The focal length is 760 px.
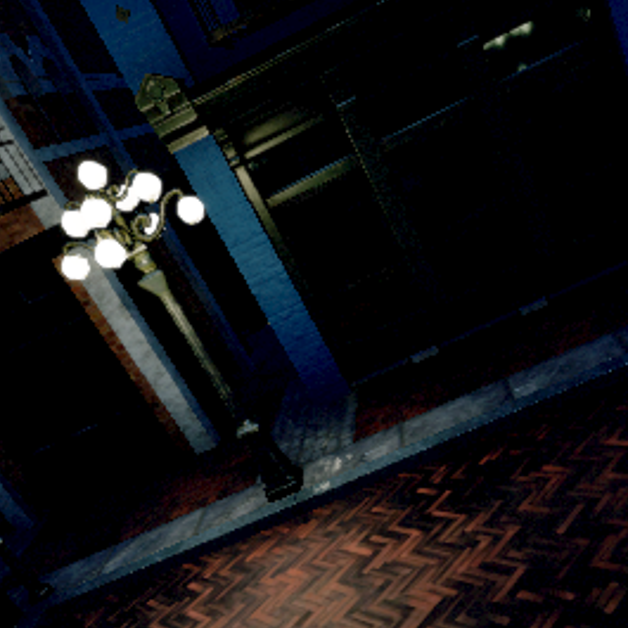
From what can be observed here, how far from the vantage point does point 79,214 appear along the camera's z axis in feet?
24.7

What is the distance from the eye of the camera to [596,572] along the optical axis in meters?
4.78

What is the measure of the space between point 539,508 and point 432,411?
2.49 m

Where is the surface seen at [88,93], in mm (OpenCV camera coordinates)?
(-3233, -3142, 12694)

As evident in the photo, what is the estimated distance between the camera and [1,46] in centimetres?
1098

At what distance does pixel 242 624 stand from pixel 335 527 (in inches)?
50.9

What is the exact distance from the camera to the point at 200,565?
7874mm

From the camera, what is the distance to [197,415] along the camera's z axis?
34.9 feet

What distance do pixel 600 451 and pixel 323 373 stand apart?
14.6 ft

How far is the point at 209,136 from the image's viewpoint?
9.22m

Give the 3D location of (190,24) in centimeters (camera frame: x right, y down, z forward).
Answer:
(-125, -305, 924)

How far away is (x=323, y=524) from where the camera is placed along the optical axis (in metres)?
7.34

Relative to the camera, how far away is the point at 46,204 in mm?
9956

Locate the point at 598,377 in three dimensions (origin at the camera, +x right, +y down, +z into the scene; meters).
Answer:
(2.77, 0.63, 7.03)

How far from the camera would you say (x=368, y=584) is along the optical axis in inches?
237
